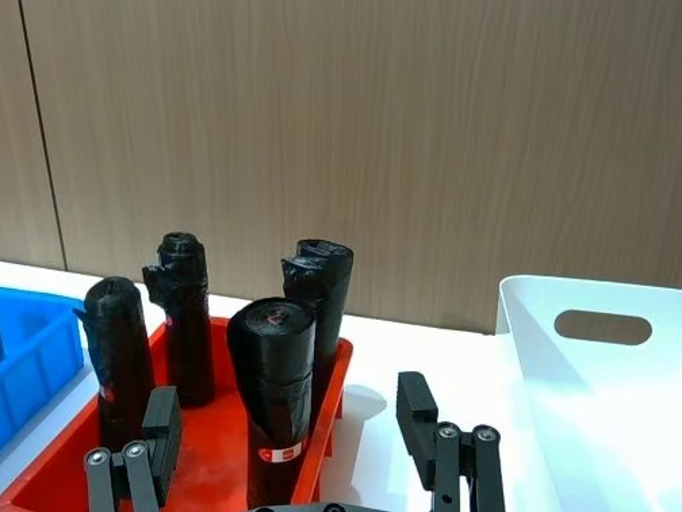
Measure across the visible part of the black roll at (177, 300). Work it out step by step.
Real size ≈ 16.2 cm
Endpoints: (170, 233), (189, 407)
Apparent size = √((189 - 170)² + (407 - 233)²) = 175 px
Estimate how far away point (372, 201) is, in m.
0.591
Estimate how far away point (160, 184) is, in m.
0.669
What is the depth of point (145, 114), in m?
0.641
